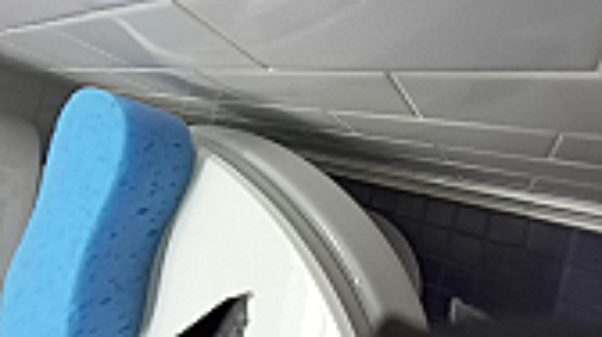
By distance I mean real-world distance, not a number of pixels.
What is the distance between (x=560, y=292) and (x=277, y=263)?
0.504 metres

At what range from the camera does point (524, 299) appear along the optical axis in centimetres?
49.0

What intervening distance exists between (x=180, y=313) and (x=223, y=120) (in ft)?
0.887

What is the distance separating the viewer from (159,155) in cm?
22.9

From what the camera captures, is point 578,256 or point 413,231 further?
point 413,231

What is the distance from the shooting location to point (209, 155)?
254mm

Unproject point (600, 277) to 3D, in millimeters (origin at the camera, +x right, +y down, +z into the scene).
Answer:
(446, 154, 450)

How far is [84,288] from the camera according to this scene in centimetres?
22.0

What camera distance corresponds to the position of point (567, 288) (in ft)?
1.528

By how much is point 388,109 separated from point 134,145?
0.184 metres

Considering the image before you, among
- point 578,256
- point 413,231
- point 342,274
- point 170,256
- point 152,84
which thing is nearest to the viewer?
point 342,274

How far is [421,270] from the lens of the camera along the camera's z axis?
578 millimetres

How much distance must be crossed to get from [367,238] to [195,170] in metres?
0.146

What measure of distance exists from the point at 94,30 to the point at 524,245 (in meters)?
0.632

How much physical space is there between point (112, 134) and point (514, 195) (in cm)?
57.7

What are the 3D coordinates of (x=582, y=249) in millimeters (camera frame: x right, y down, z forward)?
(434, 117, 465)

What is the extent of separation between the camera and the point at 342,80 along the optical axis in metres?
0.205

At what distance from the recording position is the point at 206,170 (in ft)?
0.825

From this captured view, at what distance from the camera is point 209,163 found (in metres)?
0.252

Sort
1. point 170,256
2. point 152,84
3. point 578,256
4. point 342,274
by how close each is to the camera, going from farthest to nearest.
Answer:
point 578,256, point 152,84, point 170,256, point 342,274

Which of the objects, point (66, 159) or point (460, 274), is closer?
point (66, 159)

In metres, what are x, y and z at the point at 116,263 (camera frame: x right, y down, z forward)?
(-0.133, 0.069, 0.234)
